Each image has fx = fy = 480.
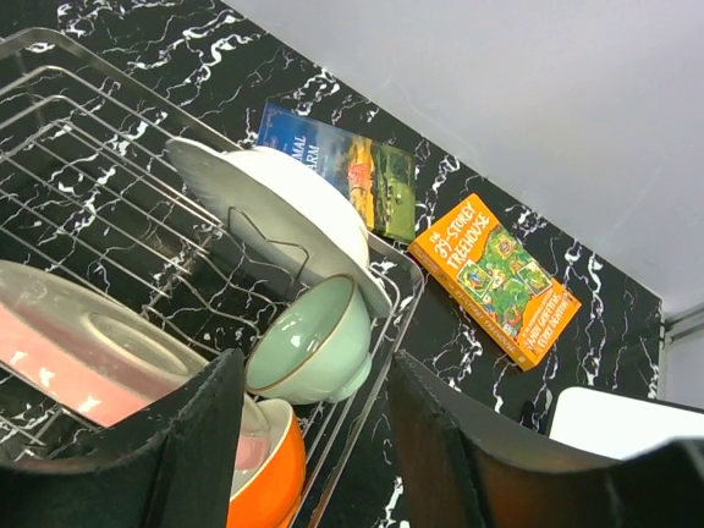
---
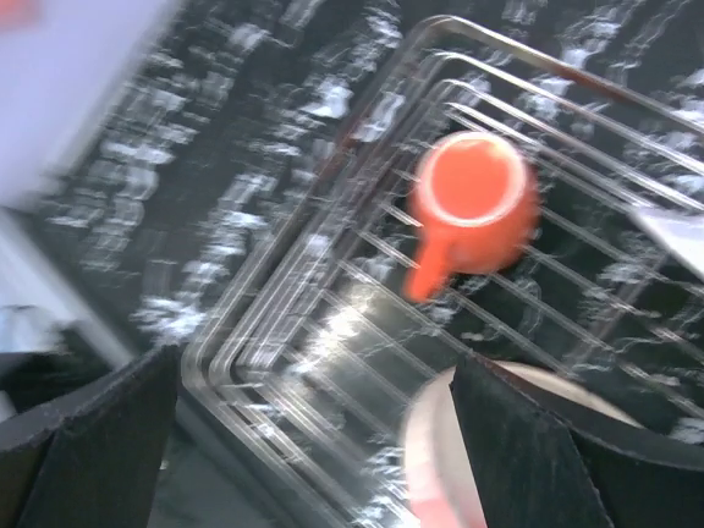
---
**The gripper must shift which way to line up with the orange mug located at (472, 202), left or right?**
Right.

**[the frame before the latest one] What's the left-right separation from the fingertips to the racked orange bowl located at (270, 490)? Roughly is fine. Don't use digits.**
Left: twenty-four millimetres.

